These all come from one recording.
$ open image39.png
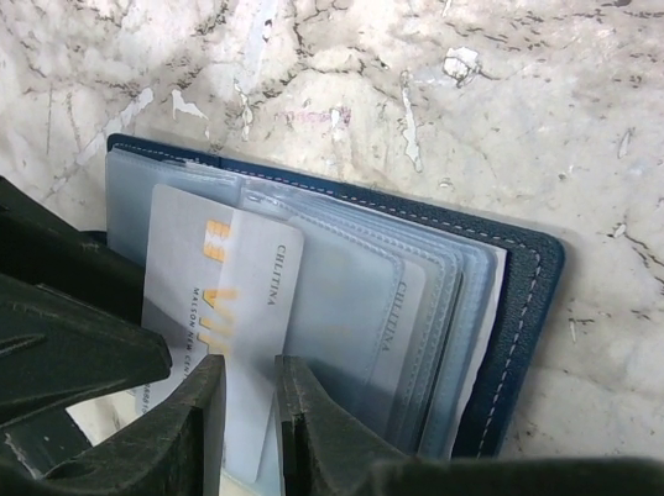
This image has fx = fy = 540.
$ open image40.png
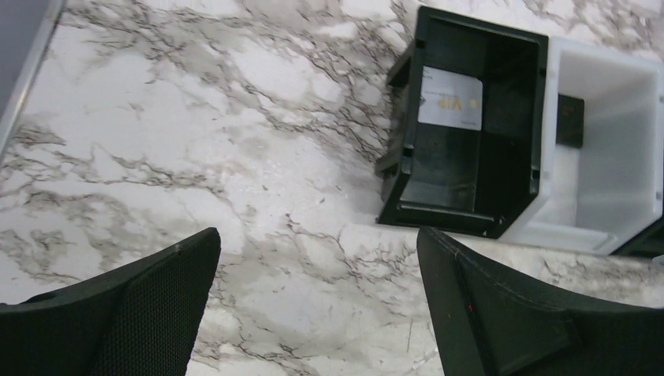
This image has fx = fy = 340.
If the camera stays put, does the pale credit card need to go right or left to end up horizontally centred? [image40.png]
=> Left
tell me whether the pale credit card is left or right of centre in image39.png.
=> Left
